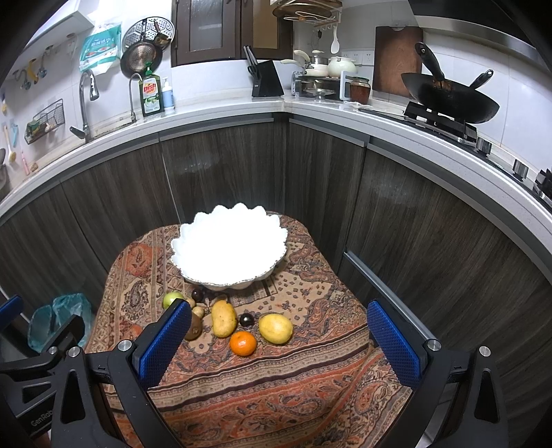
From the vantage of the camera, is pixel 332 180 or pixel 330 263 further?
pixel 330 263

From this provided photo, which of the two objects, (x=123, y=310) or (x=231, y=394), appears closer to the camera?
(x=231, y=394)

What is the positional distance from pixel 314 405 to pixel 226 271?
351mm

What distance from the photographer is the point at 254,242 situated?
56.5cm

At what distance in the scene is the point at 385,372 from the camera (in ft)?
0.932

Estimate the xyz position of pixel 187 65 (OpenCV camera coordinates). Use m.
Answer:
(-0.481, -0.899, 0.762)

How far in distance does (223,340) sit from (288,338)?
0.406 feet

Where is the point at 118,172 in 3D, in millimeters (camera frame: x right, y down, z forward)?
(-516, -207, 515)

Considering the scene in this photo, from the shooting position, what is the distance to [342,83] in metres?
0.796

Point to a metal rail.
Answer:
(383,289)

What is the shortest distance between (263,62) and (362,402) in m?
1.375

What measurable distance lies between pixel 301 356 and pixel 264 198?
0.652 meters

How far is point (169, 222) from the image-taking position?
0.716 meters

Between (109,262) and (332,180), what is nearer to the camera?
(332,180)

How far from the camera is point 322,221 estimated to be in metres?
0.693

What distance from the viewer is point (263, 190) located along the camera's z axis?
837mm

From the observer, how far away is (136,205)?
0.611 m

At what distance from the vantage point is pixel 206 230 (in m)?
0.570
